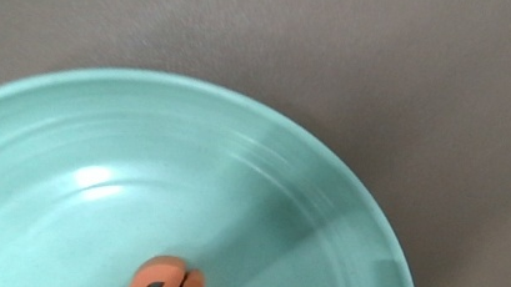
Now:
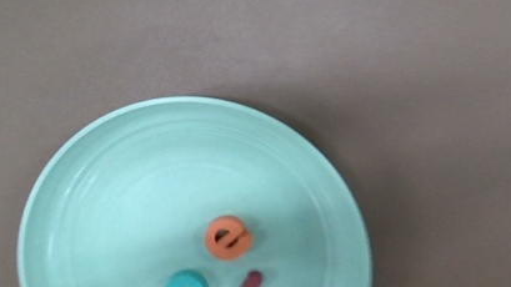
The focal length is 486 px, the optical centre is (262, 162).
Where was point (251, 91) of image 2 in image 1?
[111, 53]
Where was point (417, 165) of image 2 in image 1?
[403, 69]
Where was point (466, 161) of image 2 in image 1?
[468, 37]
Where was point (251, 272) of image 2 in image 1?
out of view
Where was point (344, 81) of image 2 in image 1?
out of view
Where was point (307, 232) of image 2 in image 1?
[284, 233]
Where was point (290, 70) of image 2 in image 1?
out of view
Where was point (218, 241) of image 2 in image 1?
out of view
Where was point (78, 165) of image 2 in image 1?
out of view
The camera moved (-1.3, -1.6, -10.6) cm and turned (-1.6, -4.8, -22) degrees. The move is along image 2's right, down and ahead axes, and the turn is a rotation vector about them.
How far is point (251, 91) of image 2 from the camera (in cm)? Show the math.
Match in image 1: (111, 53)
Lens distortion: small
With the camera's turn undone = (111, 53) rotated by (1.6, 4.8, 22) degrees = (206, 0)
Parallax in y = 0 - 91 = -91 px
Pixels from centre = 0 - 162 = -162 px
Depth = (focal length * move down - pixels from centre * move ahead) / parallax = (486 * (-1.6) - (-162) * (-10.6)) / (-91) = (-777.6 - 1717.2) / (-91) = -2494.8 / (-91) = 27.4 cm
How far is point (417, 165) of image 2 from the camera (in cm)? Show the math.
Match in image 1: (403, 69)
Lens distortion: small
With the camera's turn undone = (403, 69) rotated by (1.6, 4.8, 22) degrees = (477, 122)
Parallax in x = 477 - 417 = 60 px
Pixels from centre = 477 - 262 = 215 px
Depth = (focal length * move right - pixels from centre * move ahead) / parallax = (486 * (-1.3) - 215 * (-10.6)) / 60 = (-631.8 - (-2279)) / 60 = 1647.2 / 60 = 27.5 cm
